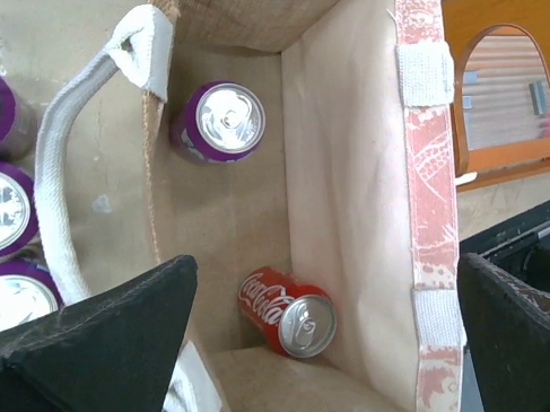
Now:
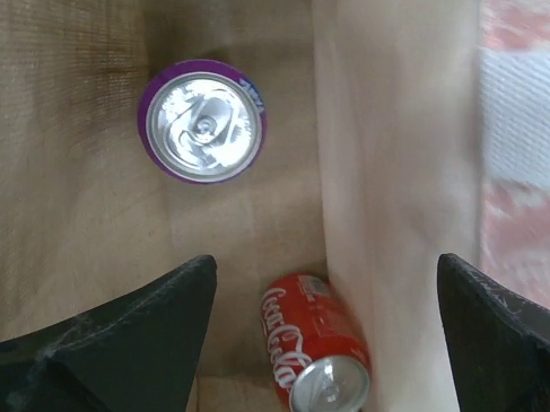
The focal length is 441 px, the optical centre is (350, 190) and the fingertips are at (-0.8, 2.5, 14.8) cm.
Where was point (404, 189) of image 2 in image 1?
[363, 129]
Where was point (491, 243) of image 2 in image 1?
[411, 145]
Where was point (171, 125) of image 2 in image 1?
[210, 114]
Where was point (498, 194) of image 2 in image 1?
[412, 117]
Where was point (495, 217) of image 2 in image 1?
[411, 130]
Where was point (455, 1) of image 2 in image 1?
[384, 28]
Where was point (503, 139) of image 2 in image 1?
[411, 85]
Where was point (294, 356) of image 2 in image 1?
[280, 299]
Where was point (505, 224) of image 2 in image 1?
[416, 132]
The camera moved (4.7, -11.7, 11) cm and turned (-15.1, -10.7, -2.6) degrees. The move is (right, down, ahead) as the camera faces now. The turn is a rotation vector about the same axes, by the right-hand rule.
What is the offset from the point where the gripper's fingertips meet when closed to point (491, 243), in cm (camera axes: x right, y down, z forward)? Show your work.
Match in image 1: (411, 145)
Lens distortion: small
Corrected for the turn = (411, 145) rotated by (15.1, 10.7, 2.6) degrees = (511, 21)
Shift in y = 21 - 243 = -222 px
Pixels from centre = 21 - 190 = -169 px
Depth = (focal length * move down - pixels from centre * move ahead) / shift = (441 * (-11.7) - (-169) * 11) / (-222) = (-5159.7 - (-1859)) / (-222) = -3300.7 / (-222) = 14.9 cm
Right of the camera = (x - centre x) * depth / focal length = (491 - 350) * 14.9 / 441 = 4.8 cm
Down from the camera = (y - centre y) * depth / focal length = (243 - 190) * 14.9 / 441 = 1.8 cm
From the fingertips = (right, down, depth) - fingertips = (4.8, 1.8, 14.9) - (-0.8, 2.5, 14.8) = (5.6, -0.7, 0.1) cm
Between the fingers? no
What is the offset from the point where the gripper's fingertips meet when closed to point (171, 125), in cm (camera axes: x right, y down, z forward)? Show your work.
Match in image 1: (210, 114)
Lens distortion: small
Corrected for the turn = (210, 114) rotated by (15.1, 10.7, 2.6) degrees = (295, -14)
Shift in y = -14 - 125 = -139 px
Pixels from centre = -14 - 190 = -204 px
Depth = (focal length * move down - pixels from centre * move ahead) / shift = (441 * (-11.7) - (-204) * 11) / (-139) = (-5159.7 - (-2244)) / (-139) = -2915.7 / (-139) = 21.0 cm
Right of the camera = (x - centre x) * depth / focal length = (171 - 350) * 21.0 / 441 = -8.5 cm
Down from the camera = (y - centre y) * depth / focal length = (125 - 190) * 21.0 / 441 = -3.1 cm
From the fingertips = (right, down, depth) - fingertips = (-8.5, -3.1, 21.0) - (-0.8, 2.5, 14.8) = (-7.7, -5.6, 6.2) cm
Between the fingers? no
